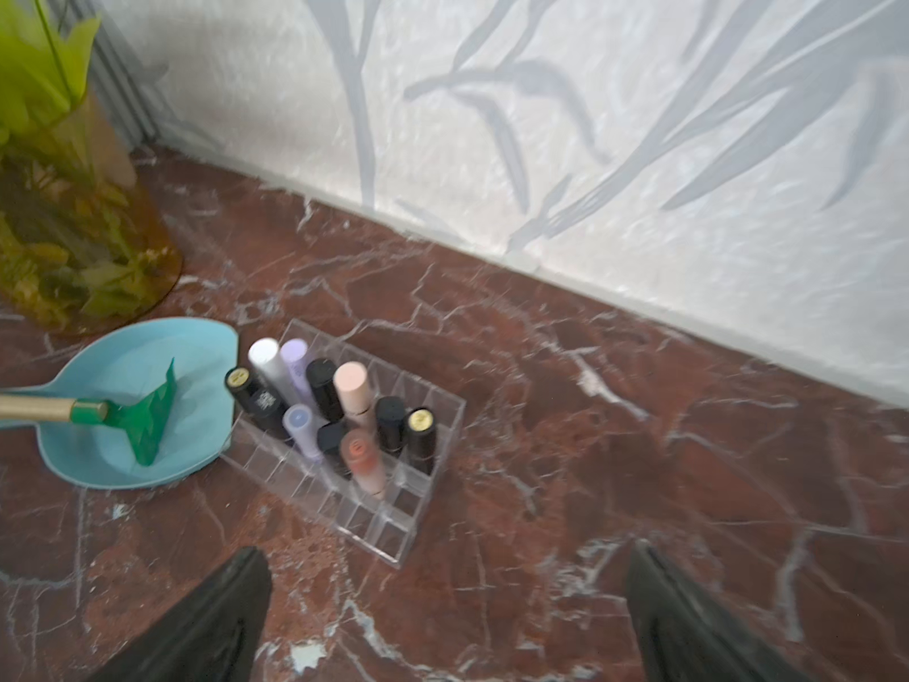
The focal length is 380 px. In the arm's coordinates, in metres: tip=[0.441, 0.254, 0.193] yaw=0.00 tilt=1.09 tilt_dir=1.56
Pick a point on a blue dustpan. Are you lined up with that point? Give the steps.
Blue dustpan: at (119, 367)
Where the gripper would land, going straight down: (443, 612)
Error right in the image ≈ -0.293 m
Error up in the image ≈ 0.169 m
Image right, in the arm's axes = (cos(yaw), sin(yaw)) = (cos(0.00), sin(0.00)) = (1.000, 0.000)
Image up, in the arm's axes = (-sin(yaw), cos(yaw)) = (0.000, 1.000)
Move = error right × image right + error up × image up = -0.293 × (1.000, 0.000) + 0.169 × (0.000, 1.000) = (-0.293, 0.169) m
Goal = tip + move = (0.441, 0.254) + (-0.293, 0.169) = (0.148, 0.423) m
Distance to move = √((-0.293)² + 0.169²) = 0.338 m
Lined up (within 0.02 m)? 0.338 ≥ 0.02, so no
